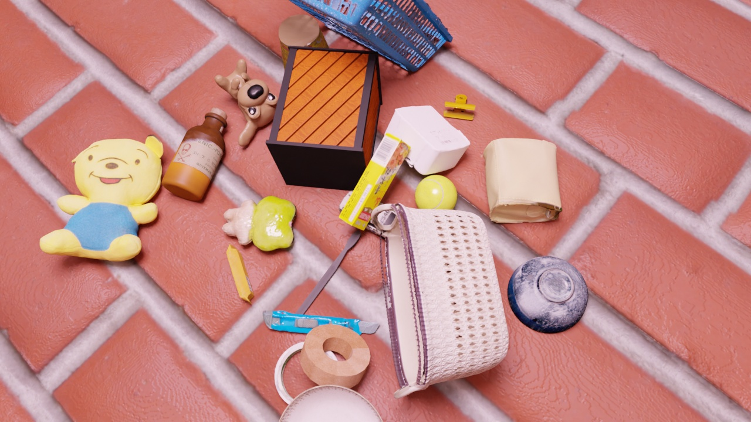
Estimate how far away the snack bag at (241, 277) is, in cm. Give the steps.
Edges: (230, 244), (248, 303)
Physical span ≈ 9.4 cm
Span in pixels = sqrt((248 - 230)^2 + (303 - 244)^2) = 62 px
Focal length ≈ 540 px
Depth = focal length * physical span / span in pixels = 540 * 9.4 / 62 = 81.9 cm
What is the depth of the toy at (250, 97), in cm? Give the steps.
Edges: (214, 77), (255, 134)
Physical span ≈ 11.9 cm
Span in pixels = sqrt((255 - 214)^2 + (134 - 77)^2) = 70 px
Depth = focal length * physical span / span in pixels = 540 * 11.9 / 70 = 91.8 cm
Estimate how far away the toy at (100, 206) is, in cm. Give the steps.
Edges: (107, 138), (107, 261)
Physical span ≈ 19.6 cm
Span in pixels = 261 - 138 = 123 px
Depth = focal length * physical span / span in pixels = 540 * 19.6 / 123 = 86.0 cm
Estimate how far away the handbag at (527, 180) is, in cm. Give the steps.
Edges: (522, 138), (522, 222)
Physical span ≈ 13.0 cm
Span in pixels = 222 - 138 = 84 px
Depth = focal length * physical span / span in pixels = 540 * 13.0 / 84 = 83.6 cm
